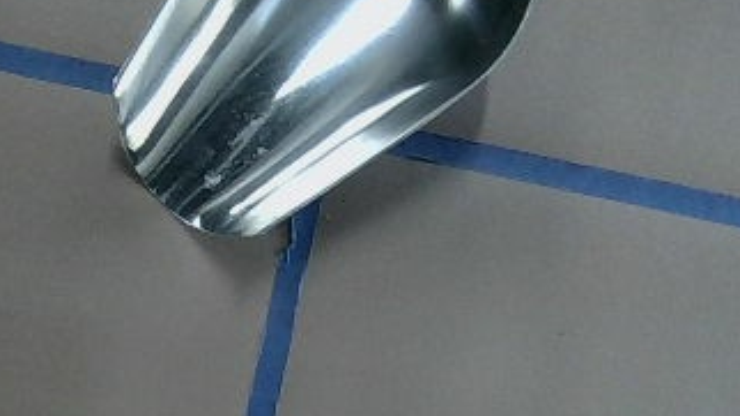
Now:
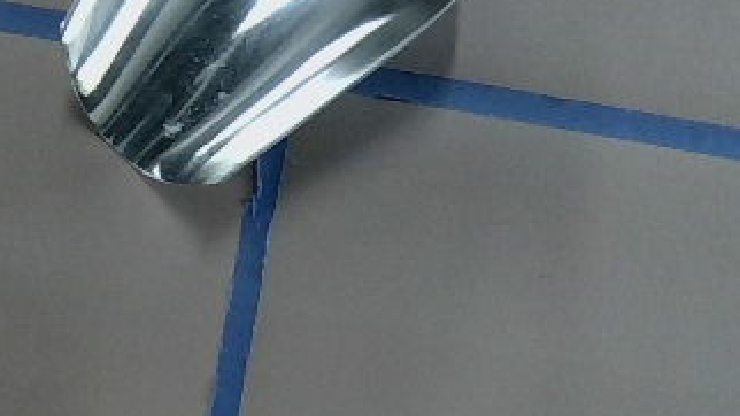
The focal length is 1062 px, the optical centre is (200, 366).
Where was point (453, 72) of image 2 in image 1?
[482, 137]
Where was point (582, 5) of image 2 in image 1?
[605, 78]
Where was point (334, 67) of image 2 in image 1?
[372, 130]
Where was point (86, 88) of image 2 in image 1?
[134, 141]
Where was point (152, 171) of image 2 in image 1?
[193, 221]
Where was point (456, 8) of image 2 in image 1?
[488, 78]
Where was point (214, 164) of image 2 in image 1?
[253, 217]
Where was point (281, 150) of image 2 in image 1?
[317, 206]
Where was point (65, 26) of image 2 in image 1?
[117, 81]
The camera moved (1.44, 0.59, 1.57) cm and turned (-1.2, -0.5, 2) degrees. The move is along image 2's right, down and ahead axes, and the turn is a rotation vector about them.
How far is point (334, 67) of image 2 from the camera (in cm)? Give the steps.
In image 1: (372, 130)
Lens distortion: small
Without the rotation = (372, 130) rotated by (1.2, 0.5, -2) degrees = (374, 100)
Parallax in x = 374 − 334 = 40 px
Pixels from centre = 374 − 200 = 174 px
Depth = (focal length × move right − pixels from centre × move ahead) / parallax = (1062 × 1.44 − 174 × 1.57) / 40 = (1529.28 − 273.18) / 40 = 1256.1 / 40 = 31.4 cm
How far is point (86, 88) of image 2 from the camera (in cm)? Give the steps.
In image 1: (134, 141)
Lens distortion: small
Without the rotation = (134, 141) rotated by (1.2, 0.5, -2) degrees = (135, 120)
Parallax in x = 135 − 86 = 49 px
Pixels from centre = 135 − 200 = -65 px
Depth = (focal length × move right − pixels from centre × move ahead) / parallax = (1062 × 1.44 − (-65) × 1.57) / 49 = (1529.28 − (-102.05)) / 49 = 1631.33 / 49 = 33.3 cm
